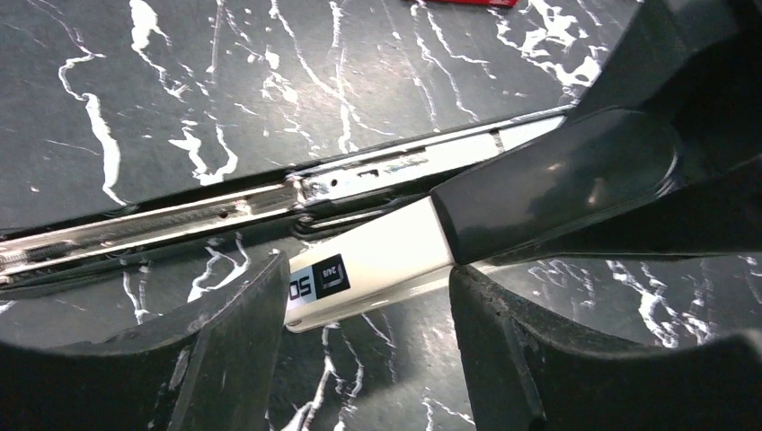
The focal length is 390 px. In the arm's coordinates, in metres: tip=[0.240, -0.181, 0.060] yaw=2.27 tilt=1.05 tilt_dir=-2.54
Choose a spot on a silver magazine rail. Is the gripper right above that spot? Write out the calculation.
Silver magazine rail: at (359, 175)
Going straight down, the gripper lands at: (367, 265)
Gap right in the picture ~ -0.001 m
Gap up in the picture ~ 0.040 m
Picture right, in the arm's axes = (cos(yaw), sin(yaw)) = (cos(2.27), sin(2.27)) = (-0.644, 0.765)
Picture up, in the arm's axes = (-sin(yaw), cos(yaw)) = (-0.765, -0.644)
Move = gap right * picture right + gap up * picture up = -0.001 * (-0.644, 0.765) + 0.040 * (-0.765, -0.644) = (-0.030, -0.027) m
New position = tip + move = (0.240, -0.181) + (-0.030, -0.027) = (0.210, -0.208) m
Distance to move = sqrt((-0.030)**2 + (-0.027)**2) = 0.040 m
Lined up (within 0.02 m)? 0.040 >= 0.02, so no
